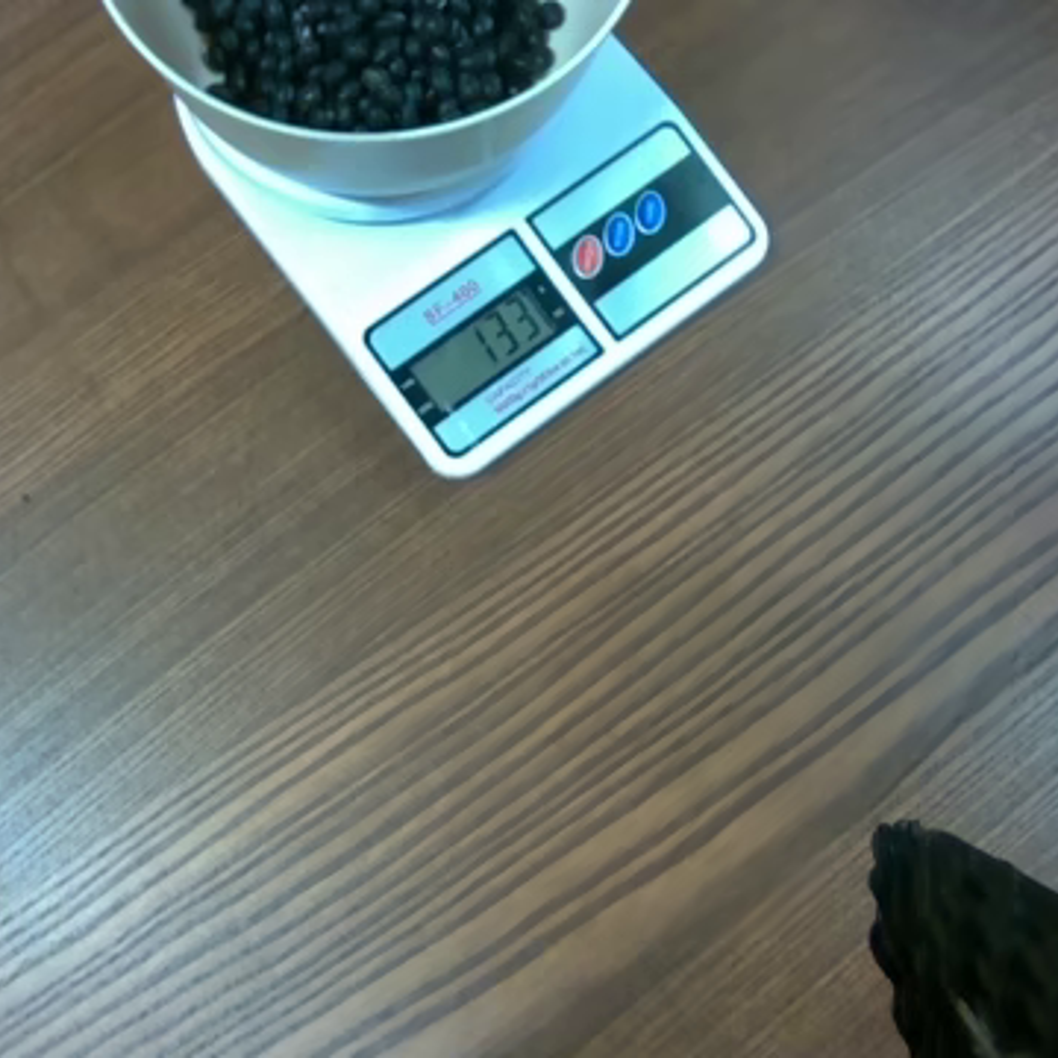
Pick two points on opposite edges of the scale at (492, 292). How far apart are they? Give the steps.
True span: about 15.0 cm
Opposite edges: (313, 308), (636, 63)
Span in the image = sqrt((636 - 313)^2 + (308 - 63)^2) = 405 px
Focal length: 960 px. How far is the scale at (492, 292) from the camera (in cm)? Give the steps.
Distance = focal length * true span / span in the image = 960 * 15.0 / 405 = 35.6 cm
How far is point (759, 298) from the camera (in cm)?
35.8
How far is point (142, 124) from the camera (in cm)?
36.8
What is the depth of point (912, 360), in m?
0.35
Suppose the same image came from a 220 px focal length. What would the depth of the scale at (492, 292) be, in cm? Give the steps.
Distance = focal length * true span / span in the image = 220 * 15.0 / 405 = 8.1 cm
